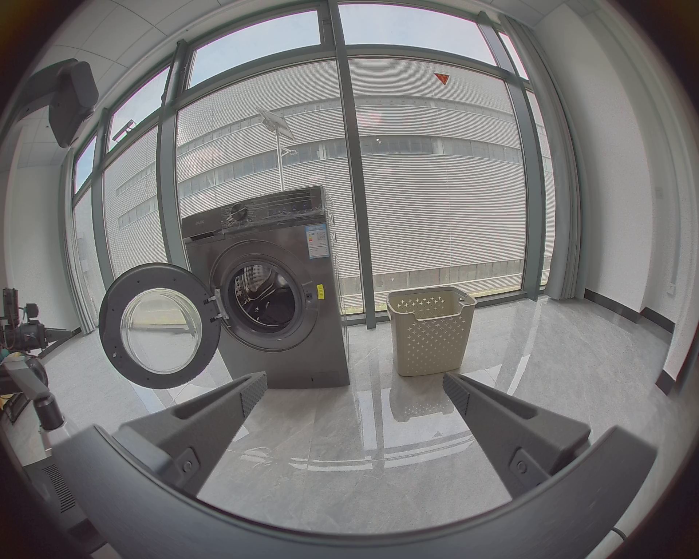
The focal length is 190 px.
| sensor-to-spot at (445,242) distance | 124.1cm |
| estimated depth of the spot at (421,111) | 98.2cm |
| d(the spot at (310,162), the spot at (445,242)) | 107.6cm |
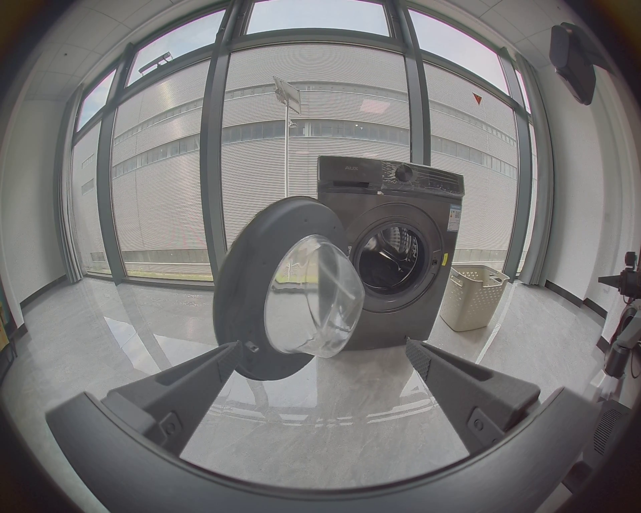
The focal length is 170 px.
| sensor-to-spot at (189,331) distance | 82.7cm |
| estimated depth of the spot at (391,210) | 57.2cm |
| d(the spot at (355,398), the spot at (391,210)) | 71.3cm |
